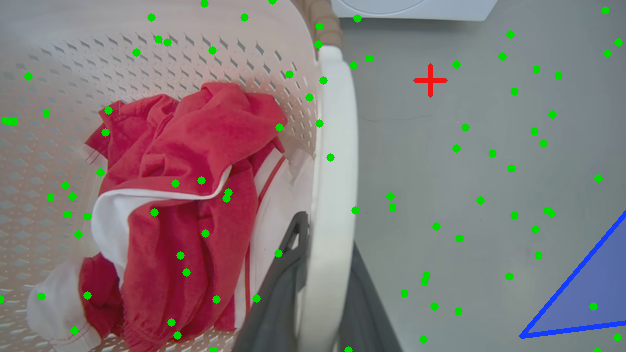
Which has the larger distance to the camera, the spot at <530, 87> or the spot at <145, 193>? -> spot at <530, 87>
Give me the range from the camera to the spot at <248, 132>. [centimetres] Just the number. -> 14.8
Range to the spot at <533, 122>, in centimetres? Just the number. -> 23.3
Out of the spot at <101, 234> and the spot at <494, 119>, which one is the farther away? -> spot at <494, 119>
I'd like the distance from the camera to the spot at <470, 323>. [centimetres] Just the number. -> 20.8
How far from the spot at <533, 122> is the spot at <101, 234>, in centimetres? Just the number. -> 35.9
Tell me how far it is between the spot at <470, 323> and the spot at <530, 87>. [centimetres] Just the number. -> 23.7
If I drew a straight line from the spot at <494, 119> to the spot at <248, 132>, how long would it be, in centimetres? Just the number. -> 24.0
